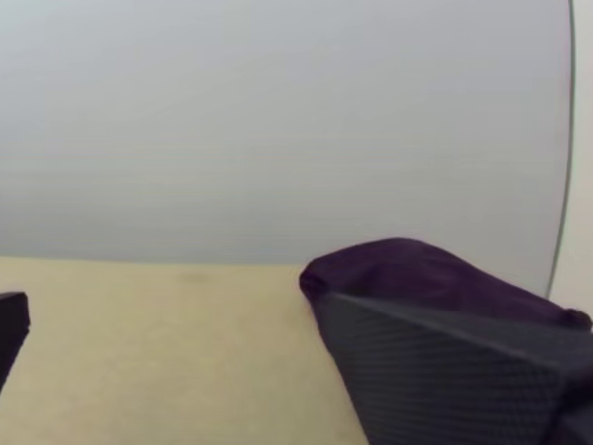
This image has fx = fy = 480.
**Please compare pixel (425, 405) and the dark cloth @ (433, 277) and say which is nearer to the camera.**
Pixel (425, 405), it seems.

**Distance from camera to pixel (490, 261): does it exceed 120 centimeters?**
no

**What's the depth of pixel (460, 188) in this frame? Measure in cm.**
Estimated at 70.4 centimeters.

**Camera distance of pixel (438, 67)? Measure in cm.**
Approximately 65.0 centimeters.

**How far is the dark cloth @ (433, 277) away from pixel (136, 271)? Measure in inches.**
That's roughly 12.9 inches.

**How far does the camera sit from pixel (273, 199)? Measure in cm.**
Roughly 66.9 centimeters from the viewpoint.

